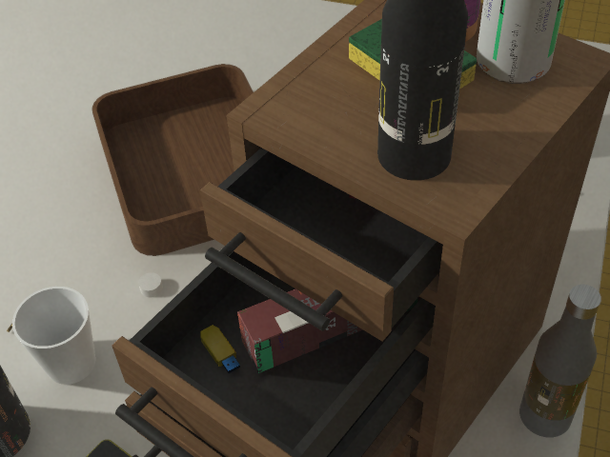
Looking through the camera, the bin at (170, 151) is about 134.8 cm away.
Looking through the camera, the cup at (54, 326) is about 110.4 cm away.
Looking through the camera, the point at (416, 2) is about 59.9 cm away.
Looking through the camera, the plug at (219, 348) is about 79.5 cm away.
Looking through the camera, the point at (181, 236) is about 120.9 cm away.
